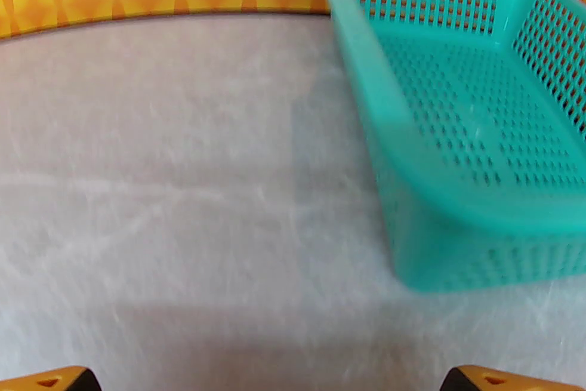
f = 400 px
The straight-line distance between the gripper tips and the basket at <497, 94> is 33 centimetres.
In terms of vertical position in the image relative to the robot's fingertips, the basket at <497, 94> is further up.
